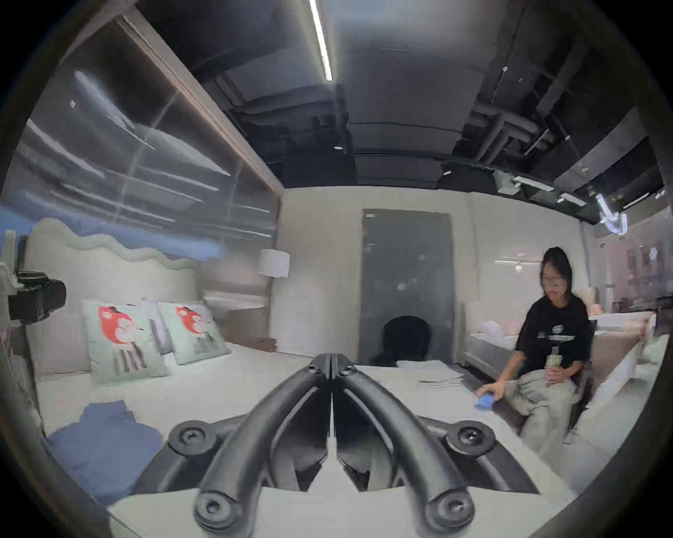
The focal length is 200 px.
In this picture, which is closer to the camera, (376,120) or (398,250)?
(376,120)

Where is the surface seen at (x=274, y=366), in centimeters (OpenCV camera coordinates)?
(-36.9, 57.5, 106.0)

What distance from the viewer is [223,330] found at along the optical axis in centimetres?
184.9

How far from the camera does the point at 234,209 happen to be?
2.061 meters

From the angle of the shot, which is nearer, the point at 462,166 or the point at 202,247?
the point at 202,247

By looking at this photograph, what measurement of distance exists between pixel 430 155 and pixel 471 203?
125.7cm

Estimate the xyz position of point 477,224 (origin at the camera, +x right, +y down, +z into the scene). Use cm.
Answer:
(228.5, -73.9, 266.5)

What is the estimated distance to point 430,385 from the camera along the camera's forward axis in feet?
2.691

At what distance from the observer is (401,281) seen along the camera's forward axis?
2.745 meters

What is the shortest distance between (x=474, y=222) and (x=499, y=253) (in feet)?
2.133

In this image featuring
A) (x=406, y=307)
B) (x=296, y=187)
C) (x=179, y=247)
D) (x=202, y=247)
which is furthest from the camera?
(x=296, y=187)

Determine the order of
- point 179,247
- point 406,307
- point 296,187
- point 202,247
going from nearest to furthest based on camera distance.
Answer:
1. point 179,247
2. point 202,247
3. point 406,307
4. point 296,187

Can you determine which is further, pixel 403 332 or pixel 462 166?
pixel 462 166

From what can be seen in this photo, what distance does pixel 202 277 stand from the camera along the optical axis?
1.538 metres

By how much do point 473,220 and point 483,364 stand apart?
2.203 metres

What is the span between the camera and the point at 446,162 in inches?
85.78

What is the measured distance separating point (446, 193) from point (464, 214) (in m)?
0.467

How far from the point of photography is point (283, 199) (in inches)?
128.38

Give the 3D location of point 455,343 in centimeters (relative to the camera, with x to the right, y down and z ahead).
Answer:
(173.6, 107.4, 245.1)

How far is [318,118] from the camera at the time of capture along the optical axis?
252.7 centimetres

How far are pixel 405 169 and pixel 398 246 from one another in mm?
1150

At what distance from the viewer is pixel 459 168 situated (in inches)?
113.20

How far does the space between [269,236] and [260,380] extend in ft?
7.817
